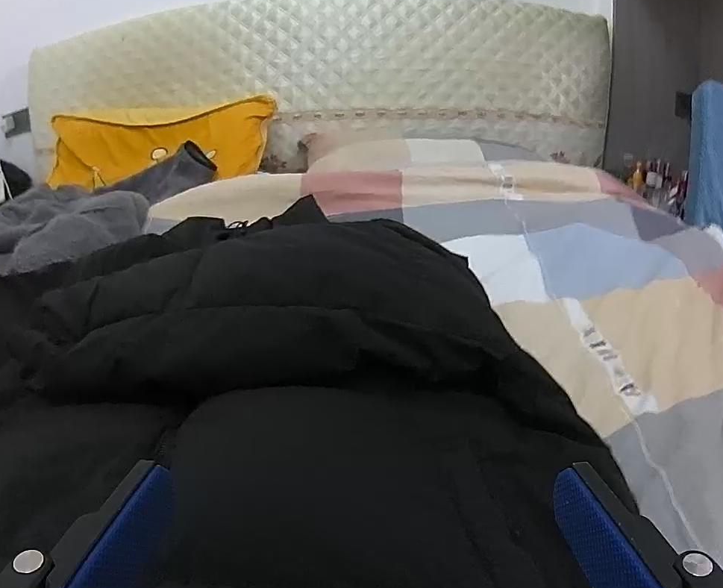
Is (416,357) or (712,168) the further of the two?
(712,168)

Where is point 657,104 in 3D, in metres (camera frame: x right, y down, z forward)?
(0.955, -0.636, 1.169)

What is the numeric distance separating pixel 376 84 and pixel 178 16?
0.59m

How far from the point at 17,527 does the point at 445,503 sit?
234 mm

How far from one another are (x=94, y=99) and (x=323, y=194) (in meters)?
0.86

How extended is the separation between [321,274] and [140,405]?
16.6 centimetres

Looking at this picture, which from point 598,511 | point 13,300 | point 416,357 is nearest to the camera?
point 598,511

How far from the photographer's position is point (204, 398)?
11.84 inches

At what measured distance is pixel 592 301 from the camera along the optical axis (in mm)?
527

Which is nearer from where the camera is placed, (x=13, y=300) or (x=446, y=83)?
(x=13, y=300)

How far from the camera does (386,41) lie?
1.09 metres

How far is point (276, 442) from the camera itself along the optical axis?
246 millimetres

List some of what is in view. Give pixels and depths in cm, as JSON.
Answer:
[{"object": "black puffer jacket", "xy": [288, 371], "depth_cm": 30.1}, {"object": "patchwork bed cover", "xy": [698, 312], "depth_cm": 47.5}, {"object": "yellow pillow", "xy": [160, 139], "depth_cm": 103.5}, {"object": "quilted headboard", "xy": [333, 50], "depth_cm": 109.9}]

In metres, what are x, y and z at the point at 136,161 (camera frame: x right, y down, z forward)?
(-0.567, -0.346, 1.031)

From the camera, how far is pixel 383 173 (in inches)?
33.65

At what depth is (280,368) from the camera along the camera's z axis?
0.30 metres

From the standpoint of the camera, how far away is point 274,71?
1.11m

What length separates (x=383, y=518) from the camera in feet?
0.67
